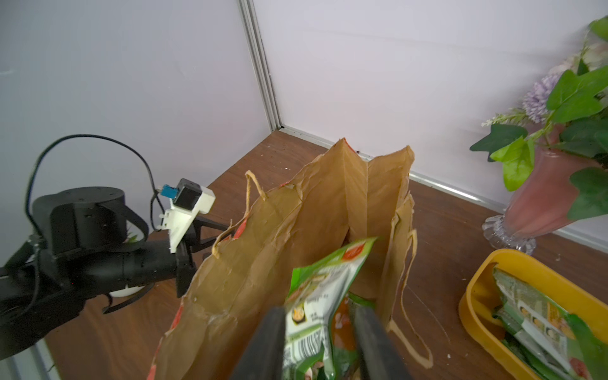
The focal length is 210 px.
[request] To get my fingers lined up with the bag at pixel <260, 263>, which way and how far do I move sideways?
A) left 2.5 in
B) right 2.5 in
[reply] A
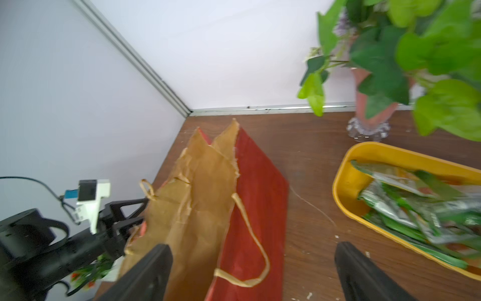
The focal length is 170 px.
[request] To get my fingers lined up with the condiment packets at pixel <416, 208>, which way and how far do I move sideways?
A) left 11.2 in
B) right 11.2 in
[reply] B
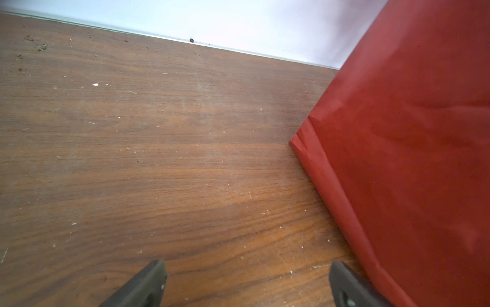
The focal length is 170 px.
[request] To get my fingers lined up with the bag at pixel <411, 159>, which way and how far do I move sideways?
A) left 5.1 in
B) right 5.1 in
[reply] B
